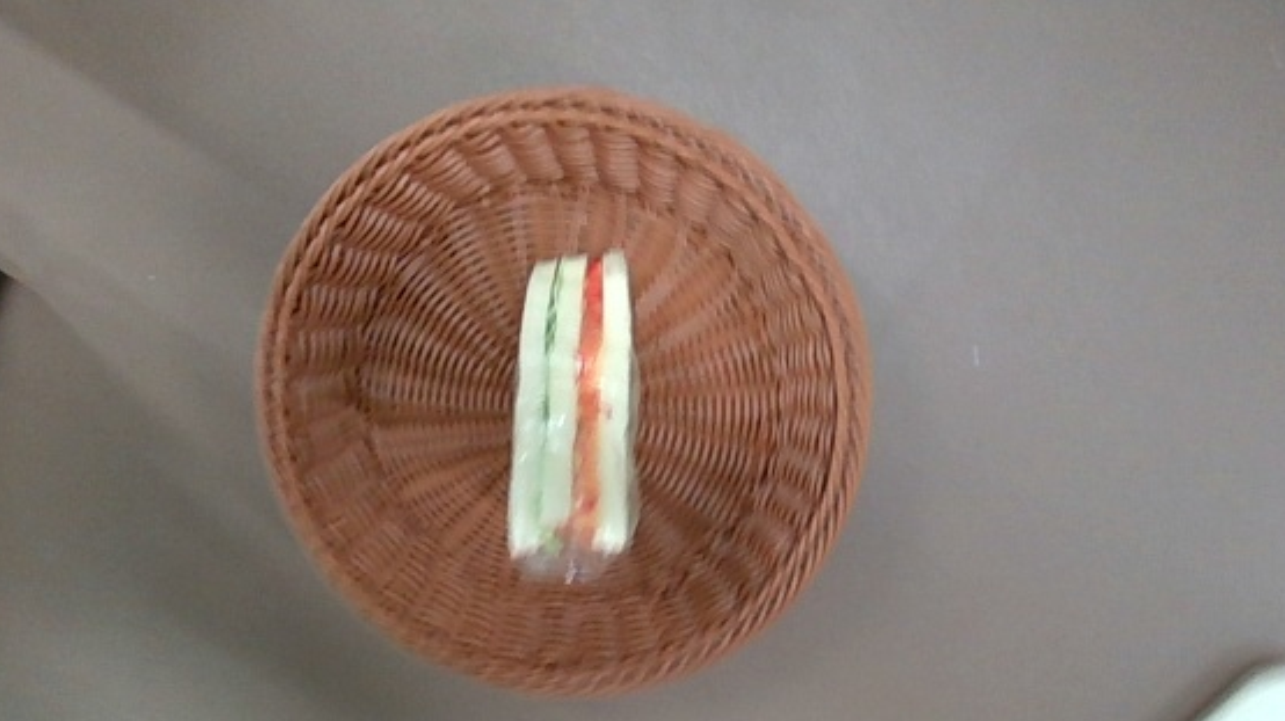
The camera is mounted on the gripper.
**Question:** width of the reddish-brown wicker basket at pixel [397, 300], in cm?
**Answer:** Around 28.9 cm, I'd say.

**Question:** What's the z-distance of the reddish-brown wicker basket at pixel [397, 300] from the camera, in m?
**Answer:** Maybe 0.461 m.

